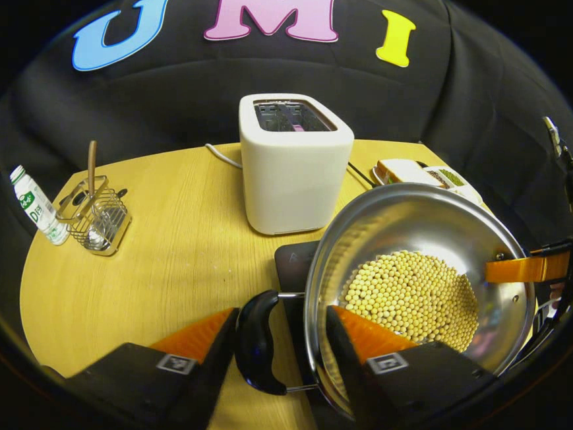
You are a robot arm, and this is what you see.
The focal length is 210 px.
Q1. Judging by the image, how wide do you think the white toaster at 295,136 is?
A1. roughly 11 centimeters

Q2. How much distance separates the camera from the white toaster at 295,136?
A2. That's 19 centimeters.

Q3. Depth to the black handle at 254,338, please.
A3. Maybe 10 centimeters.

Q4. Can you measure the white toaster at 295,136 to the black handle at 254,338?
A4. Somewhere around 19 centimeters.

